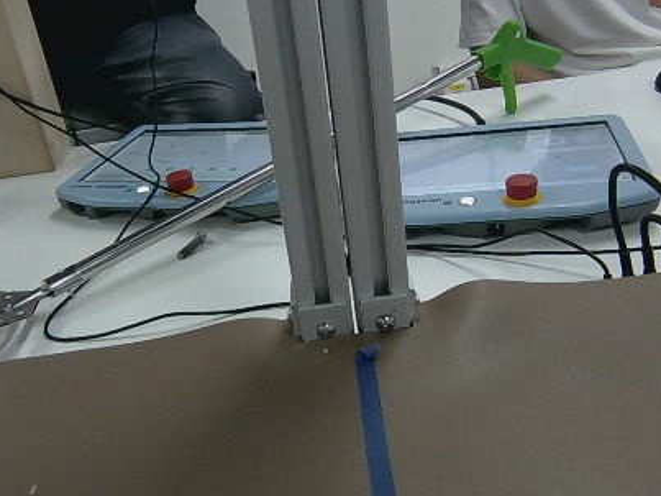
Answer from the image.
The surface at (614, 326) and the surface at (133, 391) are 26 cm apart.
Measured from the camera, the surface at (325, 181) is 37 cm away.
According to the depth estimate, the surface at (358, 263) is 40 cm from the camera.
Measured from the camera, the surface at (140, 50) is 125 cm away.
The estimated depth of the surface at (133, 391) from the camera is 40 cm.
